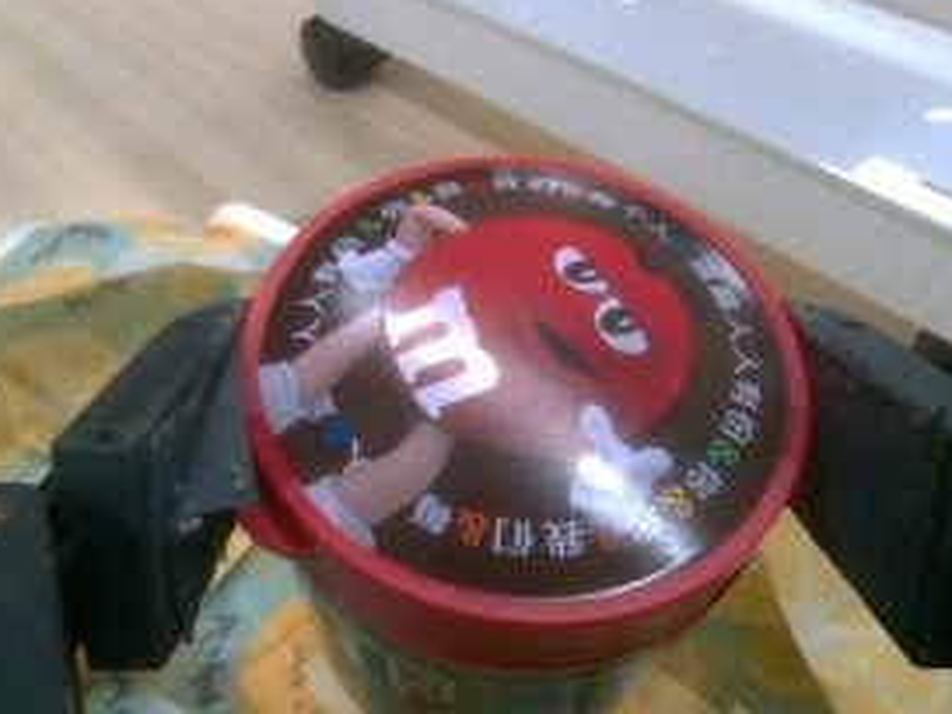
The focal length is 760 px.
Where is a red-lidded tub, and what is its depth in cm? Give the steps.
Pixel: (526, 383)
Edges: (255, 440), (808, 428)
Apparent span = sqrt((808 - 255)**2 + (440 - 428)**2) = 553 px
Real span ~ 5.7 cm
Depth = focal length * real span / apparent span = 760 * 5.7 / 553 = 7.8 cm
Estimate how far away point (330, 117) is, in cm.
35.3
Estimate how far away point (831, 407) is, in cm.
8.3
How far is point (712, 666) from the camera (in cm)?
16.1
